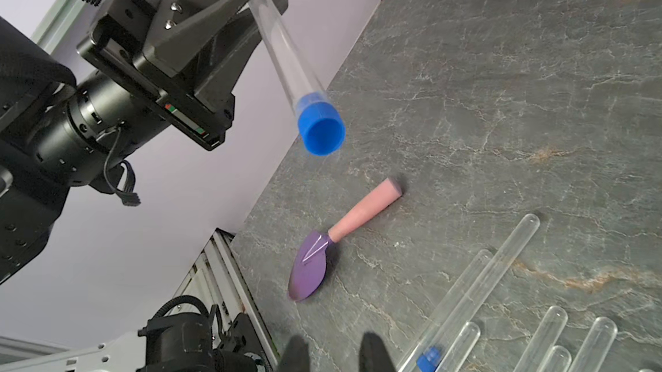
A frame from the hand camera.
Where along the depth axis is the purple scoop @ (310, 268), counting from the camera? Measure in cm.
48
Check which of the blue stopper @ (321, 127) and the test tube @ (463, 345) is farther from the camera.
test tube
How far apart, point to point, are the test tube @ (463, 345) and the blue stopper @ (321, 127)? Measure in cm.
29
